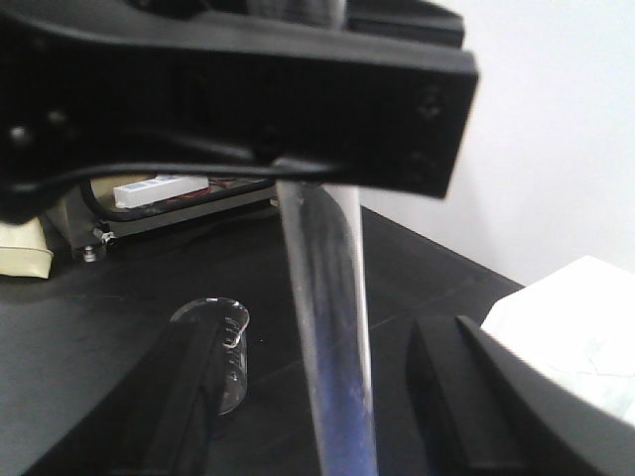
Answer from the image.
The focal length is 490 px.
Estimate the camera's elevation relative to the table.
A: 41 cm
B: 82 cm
A
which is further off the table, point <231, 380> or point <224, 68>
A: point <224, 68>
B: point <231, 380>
A
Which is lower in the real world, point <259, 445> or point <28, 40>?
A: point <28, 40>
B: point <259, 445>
B
